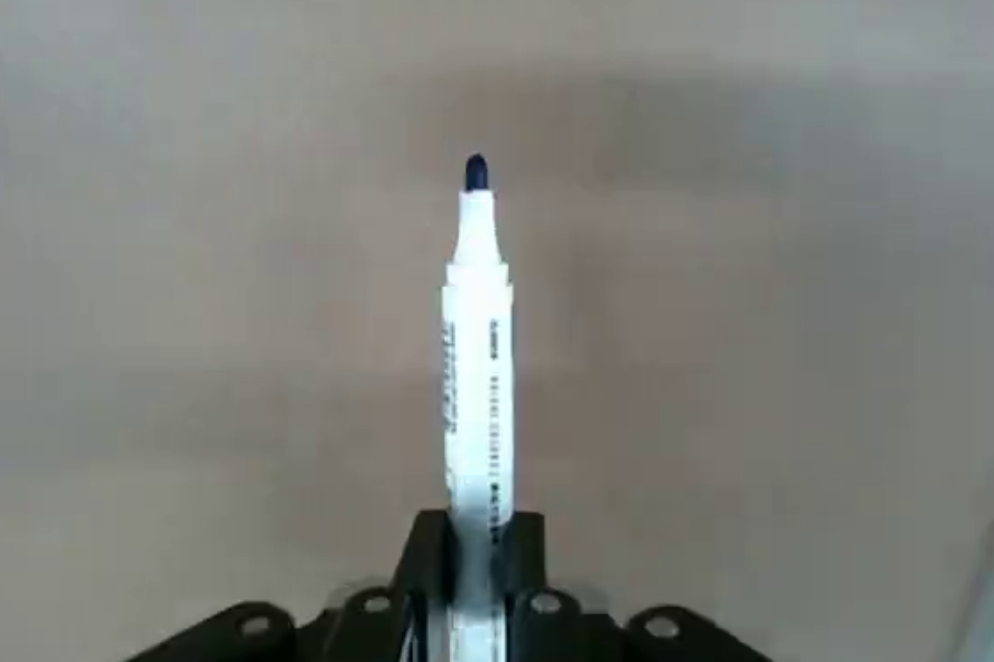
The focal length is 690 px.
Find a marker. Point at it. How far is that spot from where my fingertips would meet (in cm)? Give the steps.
Where the fingertips would meet: at (482, 548), depth ≈ 15.6 cm
Marker: at (477, 289), depth ≈ 13.7 cm
Ahead = object depth - fingertip depth = 13.7 - 15.6 = -1.9 cm
Right of the fingertips ≈ 0.0 cm
Down from the fingertips ≈ -5.8 cm
Straight-line distance = sqrt(ahead^2 + right^2 + down^2) = sqrt((-1.9)^2 + 0.0^2 + (-5.8)^2) = 6.1 cm
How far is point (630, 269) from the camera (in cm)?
22.6
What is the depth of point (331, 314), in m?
0.219
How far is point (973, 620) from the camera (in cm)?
28.5
